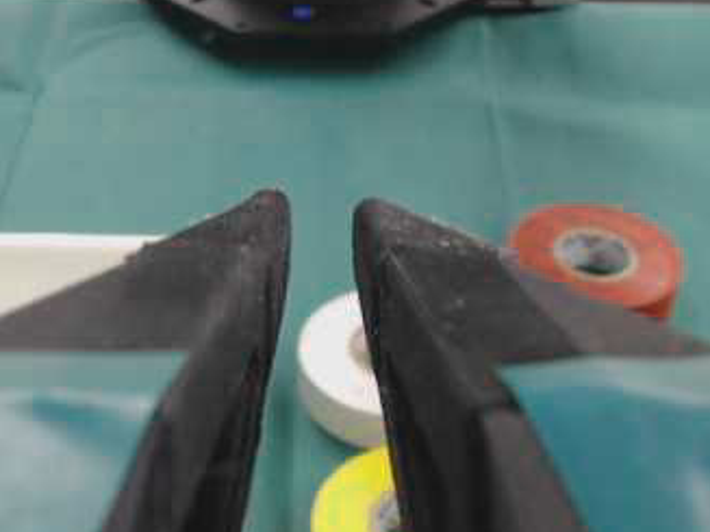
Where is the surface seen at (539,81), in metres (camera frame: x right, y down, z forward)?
(0.100, -0.100, 0.750)

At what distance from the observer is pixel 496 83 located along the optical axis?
2.447 feet

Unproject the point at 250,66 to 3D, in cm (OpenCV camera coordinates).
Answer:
(-5.7, -10.9, 74.7)

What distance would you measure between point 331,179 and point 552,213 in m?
0.111

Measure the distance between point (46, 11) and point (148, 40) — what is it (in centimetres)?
7.1

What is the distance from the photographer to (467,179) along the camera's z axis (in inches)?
26.31

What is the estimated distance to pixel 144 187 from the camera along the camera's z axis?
2.128ft

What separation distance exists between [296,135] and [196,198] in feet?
0.249

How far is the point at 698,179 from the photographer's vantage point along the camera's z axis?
0.678 metres

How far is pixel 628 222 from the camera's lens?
23.97 inches

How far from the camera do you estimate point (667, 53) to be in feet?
2.570

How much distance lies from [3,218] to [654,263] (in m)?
0.289

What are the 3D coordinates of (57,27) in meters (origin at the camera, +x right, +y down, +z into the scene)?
(-0.170, -0.137, 0.778)

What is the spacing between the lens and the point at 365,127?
0.703 metres

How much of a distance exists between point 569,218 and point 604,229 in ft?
0.054

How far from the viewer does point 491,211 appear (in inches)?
25.45

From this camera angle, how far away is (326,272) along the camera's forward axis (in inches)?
23.83
